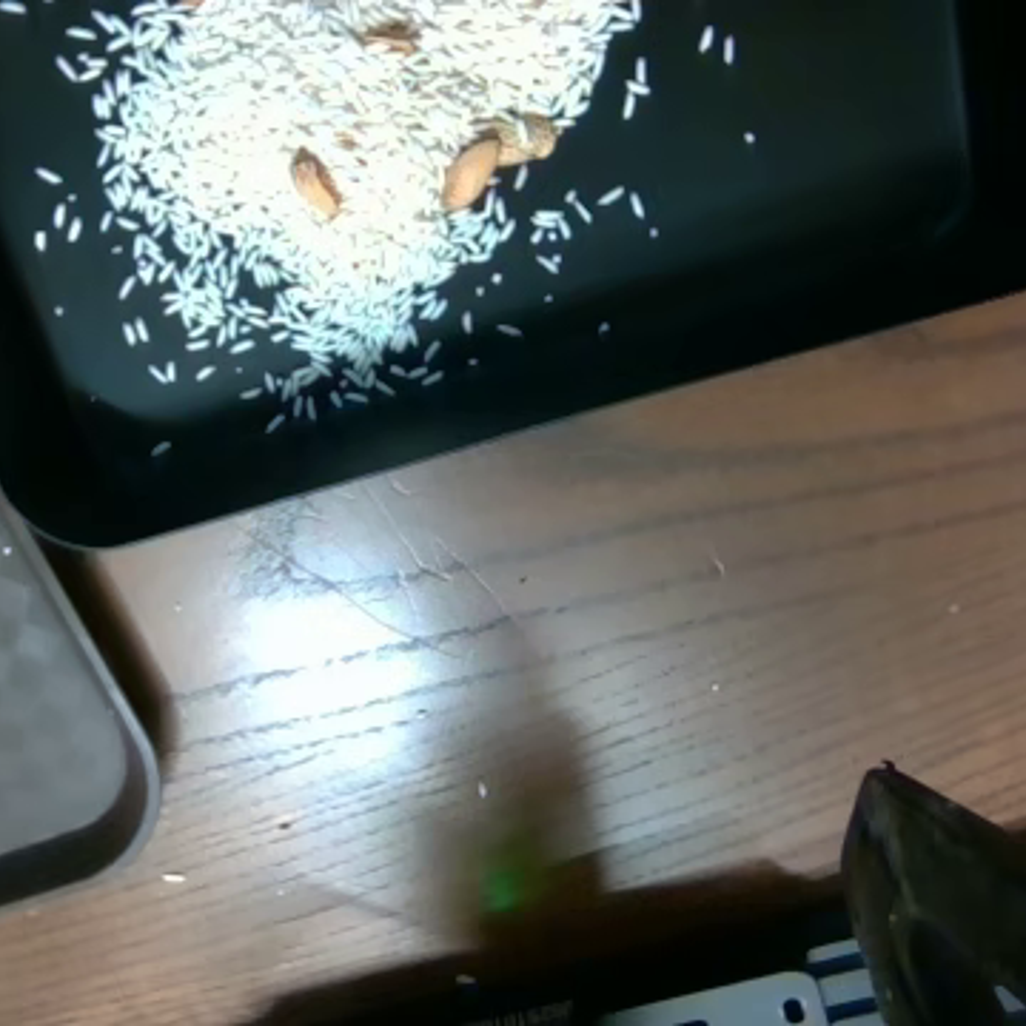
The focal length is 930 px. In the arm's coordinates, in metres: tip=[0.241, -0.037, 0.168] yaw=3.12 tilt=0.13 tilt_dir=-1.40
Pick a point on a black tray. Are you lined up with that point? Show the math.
Black tray: at (916, 189)
Spot straight below the gripper: (396, 479)
Error right in the picture ≈ 0.134 m
Error up in the picture ≈ 0.072 m
Picture right, in the arm's axes = (cos(yaw), sin(yaw)) = (cos(3.12), sin(3.12)) = (-1.000, 0.022)
Picture up, in the arm's axes = (-sin(yaw), cos(yaw)) = (-0.022, -1.000)
Move = error right × picture right + error up × picture up = 0.134 × (-1.000, 0.022) + 0.072 × (-0.022, -1.000) = (-0.136, -0.069) m
Goal = tip + move = (0.241, -0.037) + (-0.136, -0.069) = (0.105, -0.106) m
Distance to move = √((-0.136)² + (-0.069)²) = 0.153 m
Lined up (within 0.02 m)? 0.153 ≥ 0.02, so no
